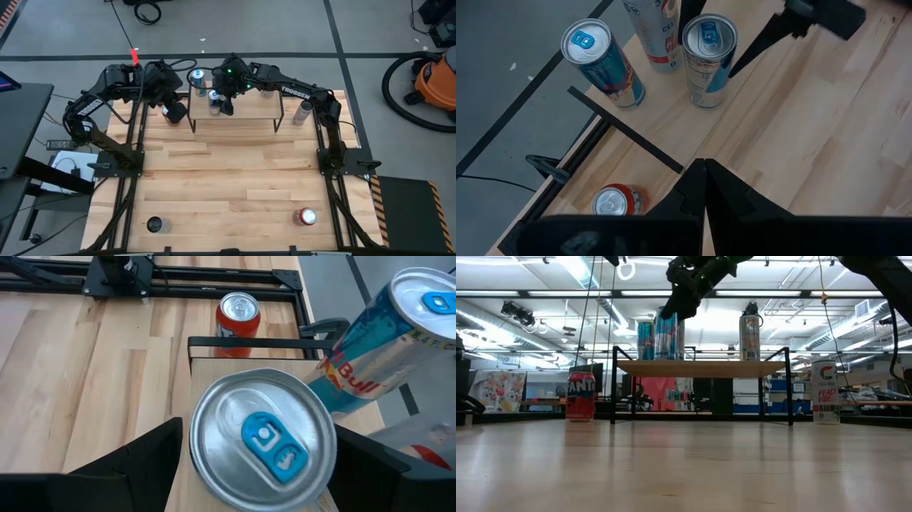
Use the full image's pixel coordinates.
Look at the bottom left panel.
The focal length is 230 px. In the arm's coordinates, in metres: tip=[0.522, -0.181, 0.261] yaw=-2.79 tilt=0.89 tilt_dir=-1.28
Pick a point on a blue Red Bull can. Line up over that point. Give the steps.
Blue Red Bull can: pixel (385, 348)
Where the gripper would land: (249, 425)
Error right in the picture: about 0.079 m
Error up in the picture: about 0.046 m
Picture right, in the arm's axes = (cos(yaw), sin(yaw)) = (cos(-2.79), sin(-2.79)) = (-0.939, -0.344)
Picture up, in the arm's axes = (-sin(yaw), cos(yaw)) = (0.344, -0.939)
Move = error right * picture right + error up * picture up = 0.079 * (-0.939, -0.344) + 0.046 * (0.344, -0.939) = (-0.058, -0.070) m
Goal = tip + move = (0.522, -0.181) + (-0.058, -0.070) = (0.464, -0.251) m
Length of the move = sqrt((-0.058)^2 + (-0.070)^2) = 0.091 m
Already lined up (within 0.02 m)? 0.091 >= 0.02, so no
